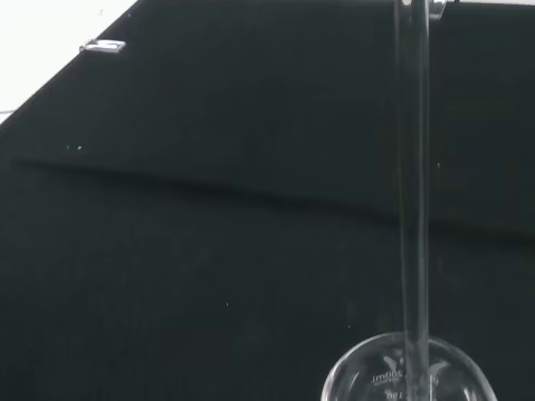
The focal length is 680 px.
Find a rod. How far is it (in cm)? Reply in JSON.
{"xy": [416, 193], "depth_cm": 49.3}
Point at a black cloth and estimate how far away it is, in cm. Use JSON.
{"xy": [172, 230], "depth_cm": 48.7}
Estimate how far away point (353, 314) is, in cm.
41.7
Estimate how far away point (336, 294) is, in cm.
42.9
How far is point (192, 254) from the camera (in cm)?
46.7
